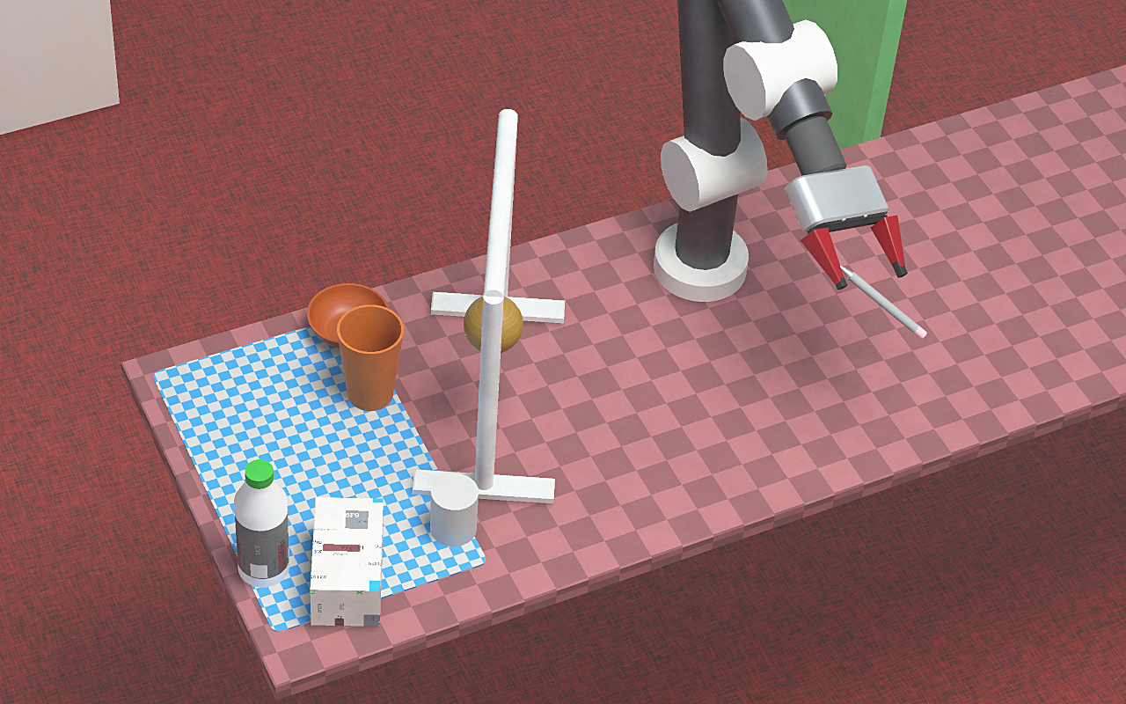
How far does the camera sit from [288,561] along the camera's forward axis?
2896 millimetres

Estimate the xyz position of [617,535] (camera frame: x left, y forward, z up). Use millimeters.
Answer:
(-61, 2966, -206)

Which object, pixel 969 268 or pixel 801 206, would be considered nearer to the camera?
pixel 801 206

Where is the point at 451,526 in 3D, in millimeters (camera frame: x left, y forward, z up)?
(123, 2913, -193)

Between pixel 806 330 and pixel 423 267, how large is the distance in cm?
125.7

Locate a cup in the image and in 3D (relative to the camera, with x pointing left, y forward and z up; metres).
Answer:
(370, 355), at (0.217, 2.978, -0.003)

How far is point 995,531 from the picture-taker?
4.023 metres

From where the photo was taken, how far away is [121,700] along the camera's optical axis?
12.237 ft

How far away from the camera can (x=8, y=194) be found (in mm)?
4394

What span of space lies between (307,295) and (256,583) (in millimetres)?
1438

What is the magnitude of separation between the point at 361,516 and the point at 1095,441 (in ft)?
5.452

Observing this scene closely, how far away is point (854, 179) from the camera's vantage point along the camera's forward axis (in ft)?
9.521

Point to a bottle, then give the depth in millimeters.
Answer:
[261, 527], 2810 millimeters

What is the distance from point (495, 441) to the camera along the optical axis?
2932 millimetres

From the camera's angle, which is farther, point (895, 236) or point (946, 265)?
point (946, 265)

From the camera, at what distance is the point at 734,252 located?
322.8cm

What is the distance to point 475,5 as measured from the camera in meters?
4.782

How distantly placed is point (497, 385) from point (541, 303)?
1.121 feet

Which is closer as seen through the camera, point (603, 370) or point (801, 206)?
point (801, 206)
